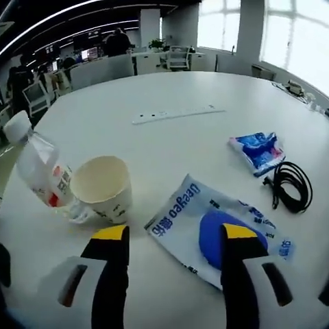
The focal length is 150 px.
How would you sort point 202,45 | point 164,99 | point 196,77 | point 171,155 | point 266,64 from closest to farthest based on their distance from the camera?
point 171,155
point 164,99
point 196,77
point 266,64
point 202,45

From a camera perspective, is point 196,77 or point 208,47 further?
point 208,47

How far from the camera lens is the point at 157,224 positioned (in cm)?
17.5

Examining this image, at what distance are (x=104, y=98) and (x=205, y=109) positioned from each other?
0.41 meters

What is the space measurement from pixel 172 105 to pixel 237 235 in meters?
0.42

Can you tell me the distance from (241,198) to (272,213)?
6.6cm

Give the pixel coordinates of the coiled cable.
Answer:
(292,186)

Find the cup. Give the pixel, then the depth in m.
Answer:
(104, 186), 0.177 m

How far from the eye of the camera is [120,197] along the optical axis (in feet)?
0.47

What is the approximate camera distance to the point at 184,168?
0.849 feet

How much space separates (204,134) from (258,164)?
0.472 ft

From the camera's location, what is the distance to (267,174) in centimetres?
24.0

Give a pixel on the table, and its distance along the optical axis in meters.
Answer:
(178, 89), 0.545 meters

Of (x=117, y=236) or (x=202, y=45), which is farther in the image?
(x=202, y=45)

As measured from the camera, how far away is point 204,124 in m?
0.36

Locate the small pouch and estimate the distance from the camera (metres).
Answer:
[257,151], 0.255 metres

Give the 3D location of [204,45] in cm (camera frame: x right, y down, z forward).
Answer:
(102.4, -326.2, 286.0)

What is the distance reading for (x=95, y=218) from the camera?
0.642 ft

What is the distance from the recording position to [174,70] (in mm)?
2708

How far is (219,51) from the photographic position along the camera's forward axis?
249.3cm

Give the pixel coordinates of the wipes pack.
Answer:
(219,230)

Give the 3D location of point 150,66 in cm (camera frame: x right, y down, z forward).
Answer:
(-32.9, -202.7, 252.0)
